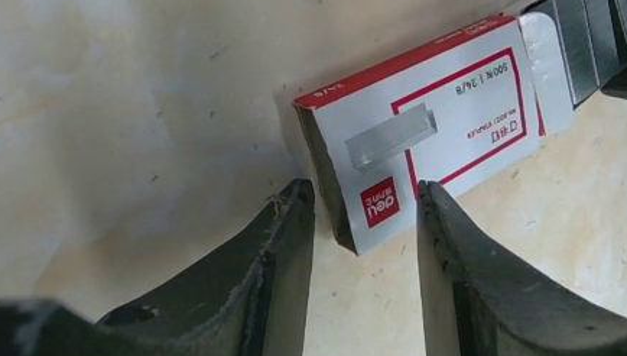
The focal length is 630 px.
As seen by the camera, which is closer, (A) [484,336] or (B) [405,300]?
(A) [484,336]

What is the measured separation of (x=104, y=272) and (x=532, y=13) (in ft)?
0.42

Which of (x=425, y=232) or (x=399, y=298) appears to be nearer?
(x=425, y=232)

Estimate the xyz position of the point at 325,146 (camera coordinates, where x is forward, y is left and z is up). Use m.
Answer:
(0.143, -0.003, 0.007)

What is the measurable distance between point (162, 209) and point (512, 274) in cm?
7.8

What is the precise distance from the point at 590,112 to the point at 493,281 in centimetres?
14.4

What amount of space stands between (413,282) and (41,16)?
0.12m

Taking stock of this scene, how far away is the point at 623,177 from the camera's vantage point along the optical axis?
8.87 inches

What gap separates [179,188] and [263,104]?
2.6 cm

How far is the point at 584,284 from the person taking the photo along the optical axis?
0.23 metres

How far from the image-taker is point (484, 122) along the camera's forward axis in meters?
0.16

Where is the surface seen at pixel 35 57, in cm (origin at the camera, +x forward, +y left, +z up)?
(11.9, 5.2, 2.3)

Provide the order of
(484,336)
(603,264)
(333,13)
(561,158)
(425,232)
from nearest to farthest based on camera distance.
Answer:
(484,336), (425,232), (333,13), (561,158), (603,264)

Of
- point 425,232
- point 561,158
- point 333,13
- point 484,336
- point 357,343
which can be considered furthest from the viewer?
point 561,158

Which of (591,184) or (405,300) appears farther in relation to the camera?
(591,184)

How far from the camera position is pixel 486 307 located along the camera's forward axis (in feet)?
0.25

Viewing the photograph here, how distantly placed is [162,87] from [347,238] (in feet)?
0.18

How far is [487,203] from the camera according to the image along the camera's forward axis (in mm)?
190

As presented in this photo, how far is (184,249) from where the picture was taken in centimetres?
14.3

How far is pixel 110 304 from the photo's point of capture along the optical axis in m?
0.14

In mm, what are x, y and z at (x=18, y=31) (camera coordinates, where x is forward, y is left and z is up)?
(117, 54, 27)

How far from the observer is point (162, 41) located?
0.13m

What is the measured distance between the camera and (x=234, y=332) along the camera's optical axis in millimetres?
71
